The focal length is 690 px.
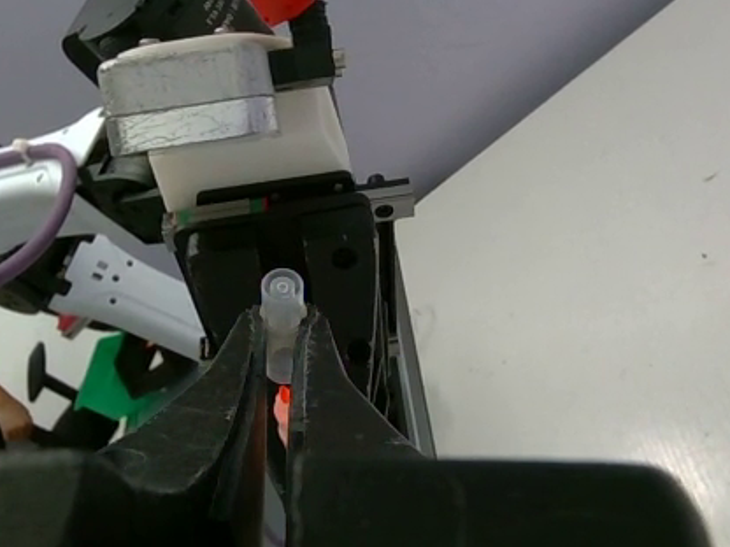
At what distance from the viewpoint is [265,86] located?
0.16m

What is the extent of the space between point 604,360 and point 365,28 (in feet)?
1.34

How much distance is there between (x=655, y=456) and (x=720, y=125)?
28.0 cm

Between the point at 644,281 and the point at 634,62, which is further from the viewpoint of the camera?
the point at 634,62

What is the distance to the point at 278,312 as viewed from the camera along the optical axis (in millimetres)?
135

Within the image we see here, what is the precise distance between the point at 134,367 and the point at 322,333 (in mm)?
1000

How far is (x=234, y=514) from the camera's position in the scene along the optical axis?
68mm

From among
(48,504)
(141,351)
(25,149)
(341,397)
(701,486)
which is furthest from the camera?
(141,351)

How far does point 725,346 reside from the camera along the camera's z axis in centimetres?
49.5

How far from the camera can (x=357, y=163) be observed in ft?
2.76

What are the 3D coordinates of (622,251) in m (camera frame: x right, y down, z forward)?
(0.214, -0.019, 0.595)

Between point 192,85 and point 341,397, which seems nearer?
point 341,397

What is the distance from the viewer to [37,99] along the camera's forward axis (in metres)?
0.73

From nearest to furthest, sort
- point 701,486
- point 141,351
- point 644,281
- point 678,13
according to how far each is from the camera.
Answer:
point 701,486, point 644,281, point 678,13, point 141,351

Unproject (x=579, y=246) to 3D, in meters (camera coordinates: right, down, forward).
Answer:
(0.190, -0.025, 0.630)

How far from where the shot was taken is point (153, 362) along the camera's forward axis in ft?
3.46

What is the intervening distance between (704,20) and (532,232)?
0.25 metres

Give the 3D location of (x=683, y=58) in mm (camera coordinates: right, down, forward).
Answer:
(292, -199, 648)

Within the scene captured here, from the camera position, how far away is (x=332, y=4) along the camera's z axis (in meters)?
0.70

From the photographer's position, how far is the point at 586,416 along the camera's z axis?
0.55 metres

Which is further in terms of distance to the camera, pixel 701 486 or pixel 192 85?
pixel 701 486

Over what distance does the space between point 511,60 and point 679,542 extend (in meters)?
0.78

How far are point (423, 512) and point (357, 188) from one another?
19.2 centimetres
